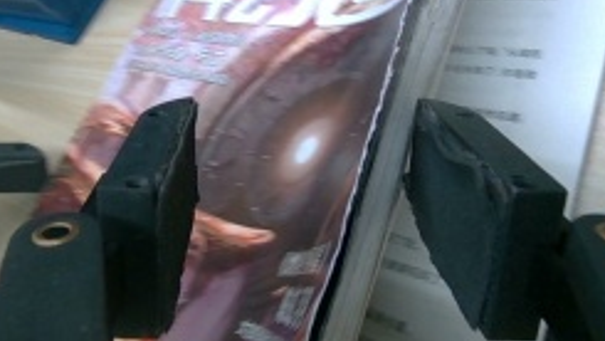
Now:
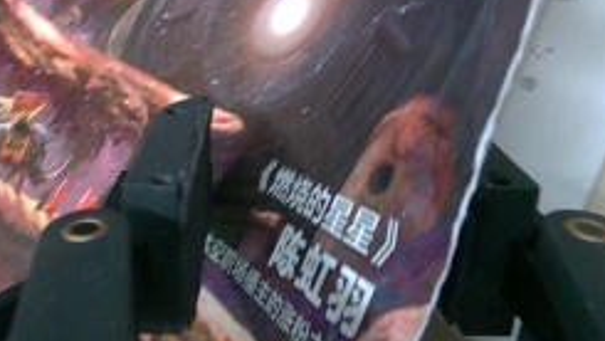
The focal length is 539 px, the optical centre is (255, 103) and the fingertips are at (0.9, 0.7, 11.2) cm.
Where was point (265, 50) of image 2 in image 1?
[290, 179]
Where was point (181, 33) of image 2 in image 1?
[227, 176]
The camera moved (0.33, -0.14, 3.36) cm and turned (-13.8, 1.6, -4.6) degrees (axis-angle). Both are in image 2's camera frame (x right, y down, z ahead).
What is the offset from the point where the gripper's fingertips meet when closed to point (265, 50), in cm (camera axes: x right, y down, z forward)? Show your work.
Same point in image 1: (290, 179)
Lens distortion: small, but the parallax is too slight for a reliable depth
Estimated depth: about 10.6 cm
Right of the camera = (x - centre x) * depth / focal length = (265 - 255) * 10.6 / 539 = 0.2 cm
Down from the camera = (y - centre y) * depth / focal length = (50 - 103) * 10.6 / 539 = -1.0 cm
From the fingertips = (right, down, depth) - fingertips = (0.2, -1.0, 10.6) - (0.9, 0.7, 11.2) = (-0.7, -1.7, -0.6) cm
Between the fingers? maybe
